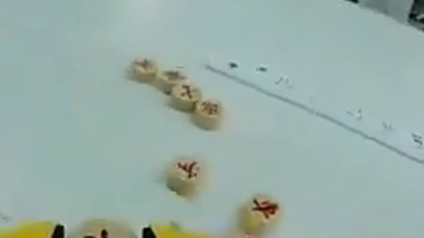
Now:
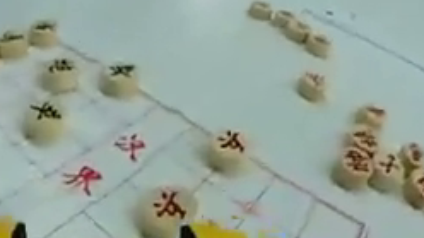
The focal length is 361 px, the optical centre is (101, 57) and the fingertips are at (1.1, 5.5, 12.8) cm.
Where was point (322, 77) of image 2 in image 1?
[200, 165]
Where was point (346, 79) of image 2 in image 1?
[235, 161]
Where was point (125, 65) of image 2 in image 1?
out of view
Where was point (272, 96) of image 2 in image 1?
[133, 195]
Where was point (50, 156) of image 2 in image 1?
out of view
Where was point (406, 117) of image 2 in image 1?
[309, 205]
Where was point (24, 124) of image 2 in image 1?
out of view
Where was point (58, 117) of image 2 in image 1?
out of view
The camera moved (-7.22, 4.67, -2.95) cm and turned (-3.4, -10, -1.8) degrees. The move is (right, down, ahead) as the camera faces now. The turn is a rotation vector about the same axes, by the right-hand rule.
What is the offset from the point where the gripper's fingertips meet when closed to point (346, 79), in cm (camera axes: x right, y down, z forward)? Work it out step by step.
In image 1: (235, 161)
Lens distortion: significant, but it mostly cancels in the depth
Corrected for the turn = (235, 161) rotated by (3.4, 10, 1.8) degrees = (306, 151)
Shift in y = 151 - 79 = 72 px
Pixels from centre = 151 - 57 = 94 px
Depth = (focal length · move down - pixels from centre · move ahead) / shift = (361 · 4.67 - 94 · (-2.95)) / 72 = (1685.87 - (-277.3)) / 72 = 1963.17 / 72 = 27.3 cm
Right of the camera ≈ 22.2 cm
Down from the camera ≈ 2.0 cm
From the fingertips = (right, down, depth) - fingertips = (22.2, 2.0, 27.3) - (1.1, 5.5, 12.8) = (21.1, -3.5, 14.5) cm
Would the fingertips close on that exact spot? no
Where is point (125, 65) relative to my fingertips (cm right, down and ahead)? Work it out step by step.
In image 1: out of view, so can't triangulate
Depth ≈ 25.8 cm
Right of the camera = (x - centre x) · depth / focal length = (125 - 101) · 25.8 / 361 = 1.7 cm
Down from the camera = (y - centre y) · depth / focal length = (65 - 57) · 25.8 / 361 = 0.6 cm
From the fingertips = (right, down, depth) - fingertips = (1.7, 0.6, 25.8) - (1.1, 5.5, 12.8) = (0.6, -4.9, 13.0) cm
Would the fingertips close on that exact spot? no
